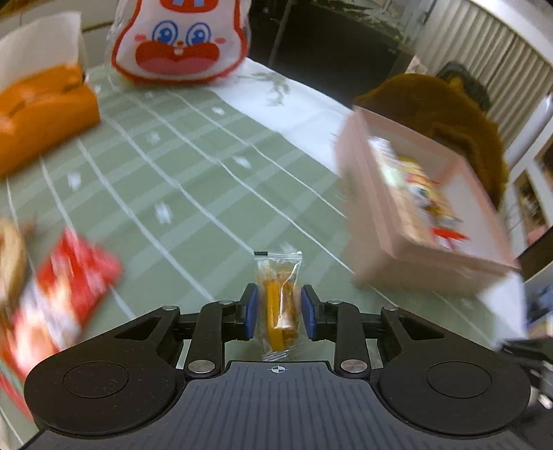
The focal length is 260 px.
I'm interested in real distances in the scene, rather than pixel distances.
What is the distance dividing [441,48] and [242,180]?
15.153 ft

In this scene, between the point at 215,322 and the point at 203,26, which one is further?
the point at 203,26

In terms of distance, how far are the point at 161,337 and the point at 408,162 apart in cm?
34.0

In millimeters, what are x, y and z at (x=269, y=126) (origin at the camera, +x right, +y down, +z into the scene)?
(-9, -135, 319)

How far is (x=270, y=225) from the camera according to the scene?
0.227 meters

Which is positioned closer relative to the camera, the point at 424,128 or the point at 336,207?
the point at 336,207

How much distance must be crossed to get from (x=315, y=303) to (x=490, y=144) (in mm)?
732

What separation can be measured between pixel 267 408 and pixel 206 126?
30.0cm

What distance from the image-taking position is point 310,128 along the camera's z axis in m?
0.340

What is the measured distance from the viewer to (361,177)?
0.236 m

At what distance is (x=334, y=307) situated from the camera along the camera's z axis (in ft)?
0.338

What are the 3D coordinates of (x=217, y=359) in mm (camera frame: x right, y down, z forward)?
(-16, 36, 64)

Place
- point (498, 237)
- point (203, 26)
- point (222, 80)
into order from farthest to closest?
point (222, 80) > point (203, 26) > point (498, 237)

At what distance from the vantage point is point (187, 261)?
186mm

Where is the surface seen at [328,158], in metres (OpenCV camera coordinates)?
(0.064, -0.089, 0.310)

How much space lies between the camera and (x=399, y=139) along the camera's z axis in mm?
303

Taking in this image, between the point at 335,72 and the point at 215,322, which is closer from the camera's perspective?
the point at 215,322

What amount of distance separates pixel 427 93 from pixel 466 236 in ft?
1.667

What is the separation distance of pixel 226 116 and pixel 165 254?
0.207m

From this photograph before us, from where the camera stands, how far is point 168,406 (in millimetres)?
45

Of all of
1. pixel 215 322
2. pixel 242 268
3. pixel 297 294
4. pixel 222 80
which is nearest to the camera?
pixel 215 322

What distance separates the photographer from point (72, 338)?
0.117m

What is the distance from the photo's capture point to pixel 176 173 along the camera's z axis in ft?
0.762
